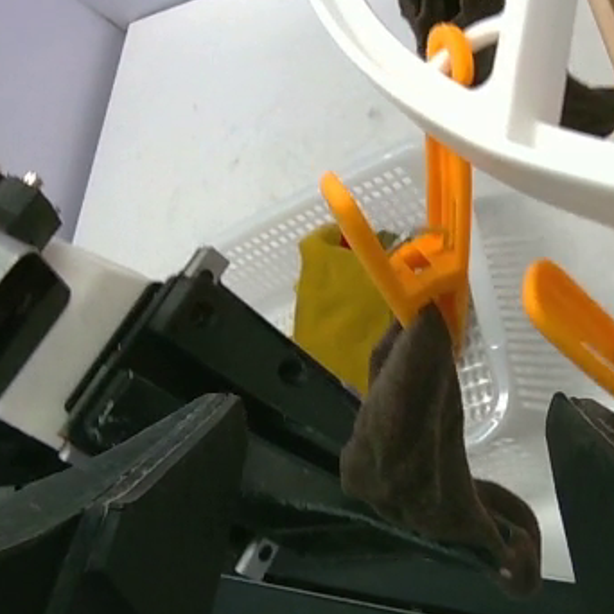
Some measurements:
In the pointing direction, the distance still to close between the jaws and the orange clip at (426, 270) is 2.1 centimeters.
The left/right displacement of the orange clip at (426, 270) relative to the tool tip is 0.9 centimeters to the right.
